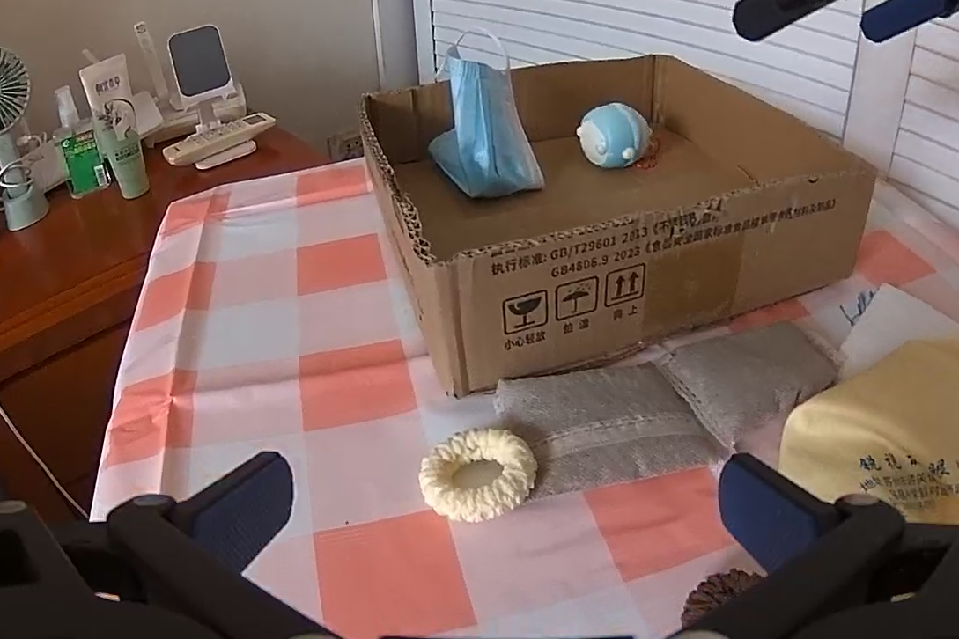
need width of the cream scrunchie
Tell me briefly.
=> Just about 0.045 m.
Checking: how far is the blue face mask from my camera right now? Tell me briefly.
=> About 0.402 m from the camera.
